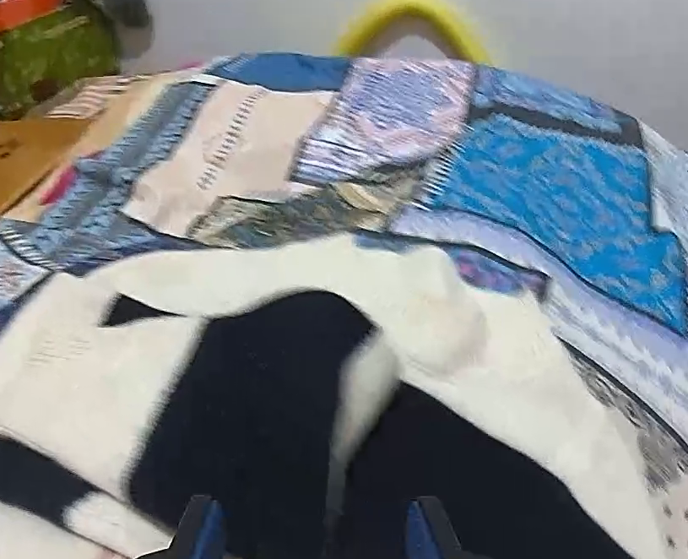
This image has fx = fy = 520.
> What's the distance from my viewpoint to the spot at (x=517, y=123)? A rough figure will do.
58 cm
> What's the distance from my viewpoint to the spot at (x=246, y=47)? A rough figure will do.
152 cm
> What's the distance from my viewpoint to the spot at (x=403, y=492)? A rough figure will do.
21 cm
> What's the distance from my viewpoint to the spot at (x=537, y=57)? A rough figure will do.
128 cm
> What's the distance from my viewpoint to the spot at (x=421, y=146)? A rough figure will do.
57 cm
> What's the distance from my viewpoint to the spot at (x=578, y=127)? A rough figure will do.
57 cm
